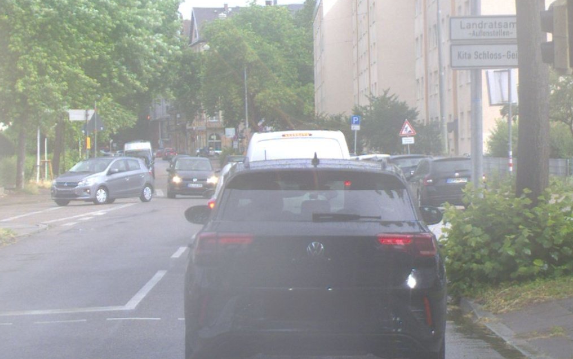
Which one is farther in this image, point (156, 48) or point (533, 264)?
point (156, 48)

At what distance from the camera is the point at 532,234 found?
20387 mm

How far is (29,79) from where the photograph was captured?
249 feet

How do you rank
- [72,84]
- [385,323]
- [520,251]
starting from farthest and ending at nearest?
[72,84], [520,251], [385,323]

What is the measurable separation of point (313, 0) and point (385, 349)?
575 inches

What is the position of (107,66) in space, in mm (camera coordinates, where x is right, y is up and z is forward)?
(-7239, 4529, 78114)

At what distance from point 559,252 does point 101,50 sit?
56538 mm

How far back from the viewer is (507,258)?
66.5ft

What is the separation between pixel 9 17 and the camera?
249 feet

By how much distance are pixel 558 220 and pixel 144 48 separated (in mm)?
57656

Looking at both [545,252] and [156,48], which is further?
[156,48]

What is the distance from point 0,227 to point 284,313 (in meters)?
26.6

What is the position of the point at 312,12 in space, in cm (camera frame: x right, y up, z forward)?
(36, 229, 2667)

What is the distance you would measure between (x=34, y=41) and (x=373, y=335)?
209 ft

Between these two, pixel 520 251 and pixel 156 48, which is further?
pixel 156 48

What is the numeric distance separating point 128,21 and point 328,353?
214 feet

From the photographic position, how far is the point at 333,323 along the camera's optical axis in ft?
40.1

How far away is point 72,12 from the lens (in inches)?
2926

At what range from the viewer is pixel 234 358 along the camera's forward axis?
1249 cm

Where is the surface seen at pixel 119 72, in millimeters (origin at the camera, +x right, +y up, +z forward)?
(-6631, 4214, 76899)

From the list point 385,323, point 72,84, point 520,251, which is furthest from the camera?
point 72,84

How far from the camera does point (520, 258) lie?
2000 cm

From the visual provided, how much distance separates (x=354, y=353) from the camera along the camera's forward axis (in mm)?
12370
